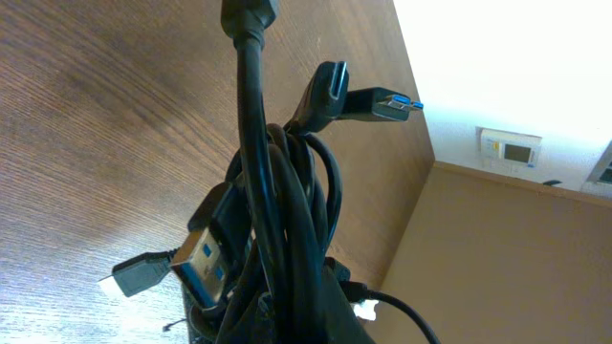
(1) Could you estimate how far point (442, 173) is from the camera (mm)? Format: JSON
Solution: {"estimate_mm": 969}
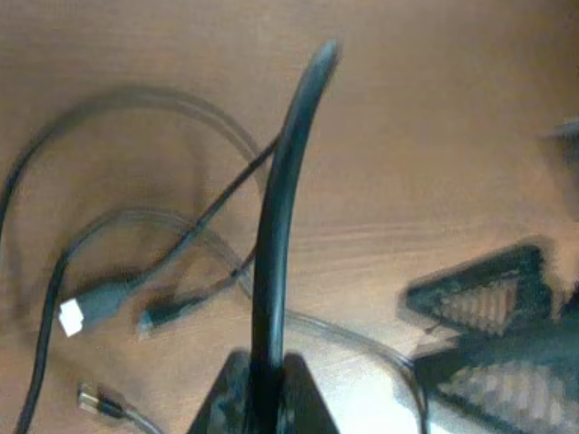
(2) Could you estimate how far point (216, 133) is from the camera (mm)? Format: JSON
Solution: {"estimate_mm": 380}
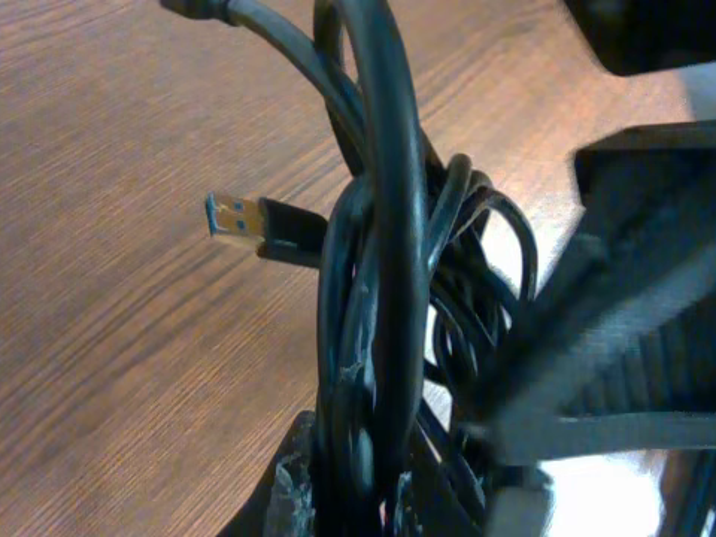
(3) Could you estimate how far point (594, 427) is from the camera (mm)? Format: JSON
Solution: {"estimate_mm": 99}
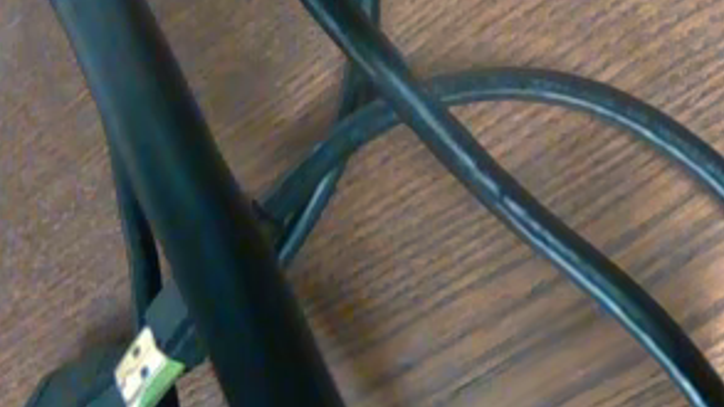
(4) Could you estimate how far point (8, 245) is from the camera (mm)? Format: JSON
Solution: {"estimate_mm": 204}
